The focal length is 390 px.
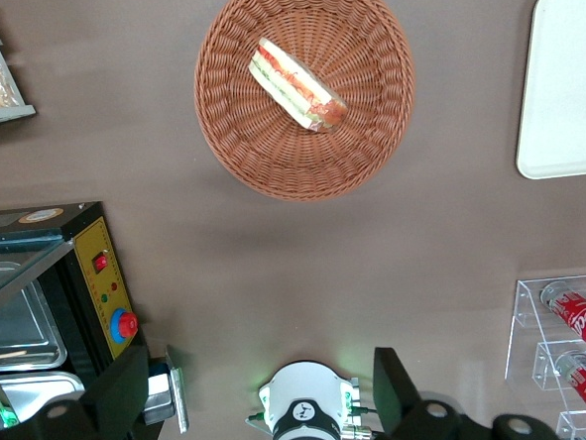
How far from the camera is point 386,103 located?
1.797 feet

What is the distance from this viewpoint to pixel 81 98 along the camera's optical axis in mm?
582

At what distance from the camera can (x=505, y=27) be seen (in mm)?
532

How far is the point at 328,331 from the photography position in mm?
726

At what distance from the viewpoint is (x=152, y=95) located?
578 millimetres

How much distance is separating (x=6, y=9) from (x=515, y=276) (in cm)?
89.2

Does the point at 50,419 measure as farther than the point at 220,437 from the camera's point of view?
No

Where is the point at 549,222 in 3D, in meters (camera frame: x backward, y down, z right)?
(-0.635, 0.004, 0.426)

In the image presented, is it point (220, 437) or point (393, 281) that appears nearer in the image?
point (393, 281)

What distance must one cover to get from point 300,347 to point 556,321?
0.47 metres

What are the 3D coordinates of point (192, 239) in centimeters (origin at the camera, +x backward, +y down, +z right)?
(-66.3, 3.4, -17.3)

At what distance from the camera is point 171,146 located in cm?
60.5

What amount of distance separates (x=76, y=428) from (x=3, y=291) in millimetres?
403

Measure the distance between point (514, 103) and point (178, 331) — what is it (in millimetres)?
690

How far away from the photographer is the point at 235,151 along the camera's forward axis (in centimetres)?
56.9

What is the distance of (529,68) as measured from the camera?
0.55 m

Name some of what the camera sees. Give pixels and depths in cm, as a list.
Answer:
- basket (231, 136): 57.1 cm
- sandwich (297, 86): 46.6 cm

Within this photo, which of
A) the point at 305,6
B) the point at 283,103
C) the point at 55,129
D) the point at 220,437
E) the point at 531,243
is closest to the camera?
the point at 283,103
